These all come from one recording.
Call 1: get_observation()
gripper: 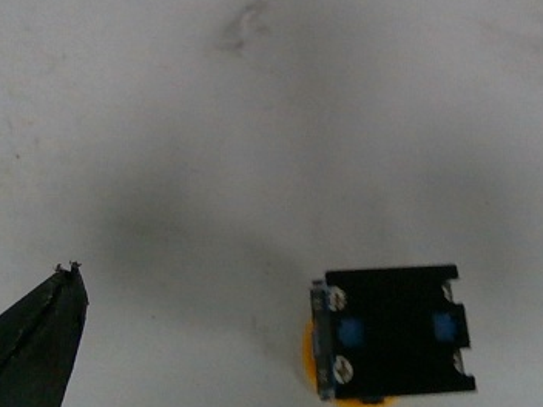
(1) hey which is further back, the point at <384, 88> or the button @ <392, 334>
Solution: point at <384, 88>
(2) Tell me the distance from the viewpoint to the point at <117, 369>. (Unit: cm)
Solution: 21.5
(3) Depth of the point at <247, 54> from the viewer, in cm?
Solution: 25.2
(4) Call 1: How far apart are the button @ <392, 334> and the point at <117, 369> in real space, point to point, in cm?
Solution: 11.1
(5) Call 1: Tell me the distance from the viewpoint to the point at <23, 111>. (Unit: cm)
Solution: 24.5
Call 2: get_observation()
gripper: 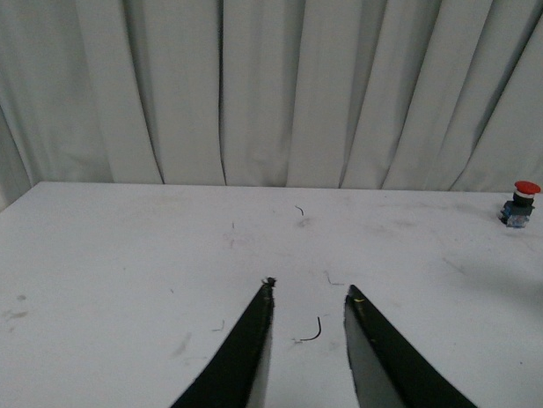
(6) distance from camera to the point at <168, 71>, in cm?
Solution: 56.1
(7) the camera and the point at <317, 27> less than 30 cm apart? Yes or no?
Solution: No.
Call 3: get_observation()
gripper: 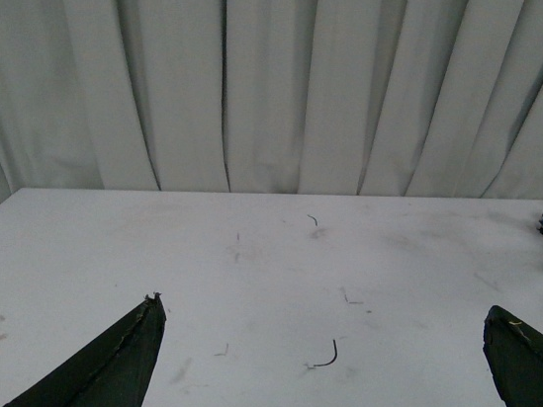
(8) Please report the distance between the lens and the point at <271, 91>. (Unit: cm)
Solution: 59.3
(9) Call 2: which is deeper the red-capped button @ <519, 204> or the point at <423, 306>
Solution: red-capped button @ <519, 204>
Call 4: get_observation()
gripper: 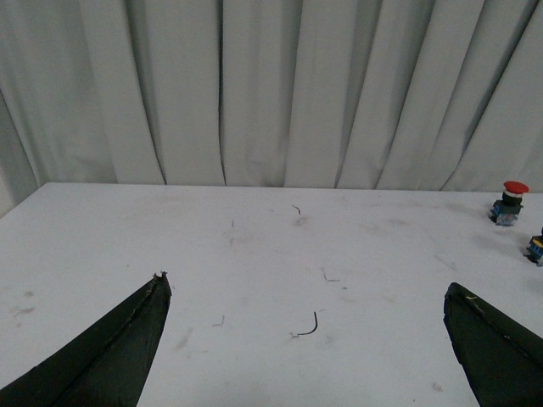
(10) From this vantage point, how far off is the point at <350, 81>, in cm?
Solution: 57.4
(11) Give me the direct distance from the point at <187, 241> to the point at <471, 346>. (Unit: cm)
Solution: 48.9
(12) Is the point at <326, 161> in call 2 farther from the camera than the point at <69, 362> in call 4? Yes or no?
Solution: Yes.
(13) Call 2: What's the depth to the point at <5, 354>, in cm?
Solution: 36.3
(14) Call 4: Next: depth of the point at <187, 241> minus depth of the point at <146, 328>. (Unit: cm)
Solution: 45.4
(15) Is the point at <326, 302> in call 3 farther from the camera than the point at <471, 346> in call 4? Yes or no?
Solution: Yes.
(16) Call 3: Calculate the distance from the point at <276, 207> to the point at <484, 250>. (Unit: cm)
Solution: 32.4
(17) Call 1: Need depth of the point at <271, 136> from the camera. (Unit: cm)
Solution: 24.1
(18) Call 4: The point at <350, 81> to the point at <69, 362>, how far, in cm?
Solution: 59.1
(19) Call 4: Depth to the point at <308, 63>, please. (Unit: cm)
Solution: 54.5
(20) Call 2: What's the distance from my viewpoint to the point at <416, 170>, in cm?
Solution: 67.3
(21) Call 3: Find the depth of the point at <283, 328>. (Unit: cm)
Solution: 42.7
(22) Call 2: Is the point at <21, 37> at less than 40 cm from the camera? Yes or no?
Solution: No.
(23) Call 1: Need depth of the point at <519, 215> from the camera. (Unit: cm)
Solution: 23.1
